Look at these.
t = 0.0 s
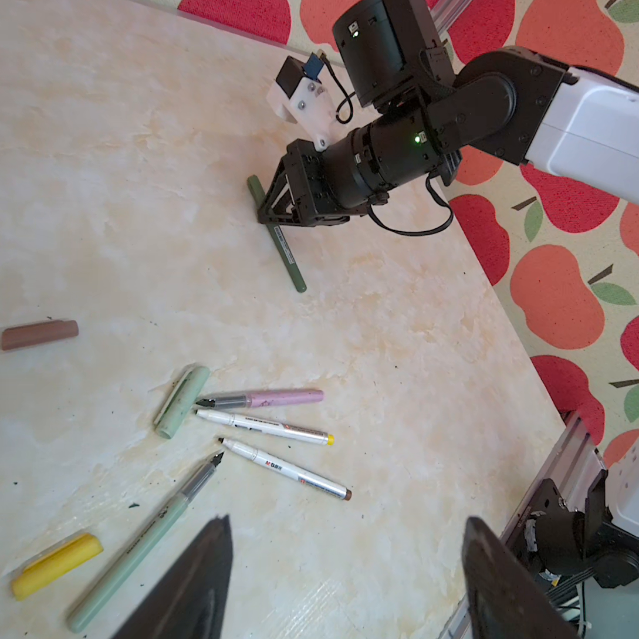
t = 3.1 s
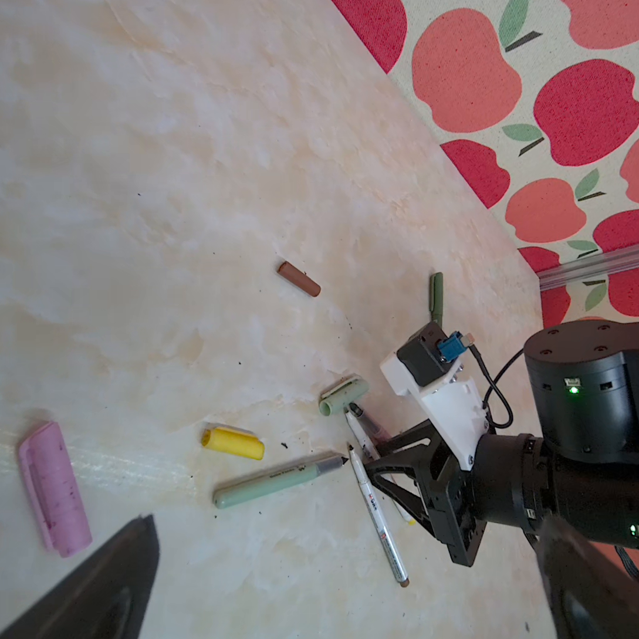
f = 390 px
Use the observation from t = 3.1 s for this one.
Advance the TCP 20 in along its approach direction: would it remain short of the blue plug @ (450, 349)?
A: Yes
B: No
B

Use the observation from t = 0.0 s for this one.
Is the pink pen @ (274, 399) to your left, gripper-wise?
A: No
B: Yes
B

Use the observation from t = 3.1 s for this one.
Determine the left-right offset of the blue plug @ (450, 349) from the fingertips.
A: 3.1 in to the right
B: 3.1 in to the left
A

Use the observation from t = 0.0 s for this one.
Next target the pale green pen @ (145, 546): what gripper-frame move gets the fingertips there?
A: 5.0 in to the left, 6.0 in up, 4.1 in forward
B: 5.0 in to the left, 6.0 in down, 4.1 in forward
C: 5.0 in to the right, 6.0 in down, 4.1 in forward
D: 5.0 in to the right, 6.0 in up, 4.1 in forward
B

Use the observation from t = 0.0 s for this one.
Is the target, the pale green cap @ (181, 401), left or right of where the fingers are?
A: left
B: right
A

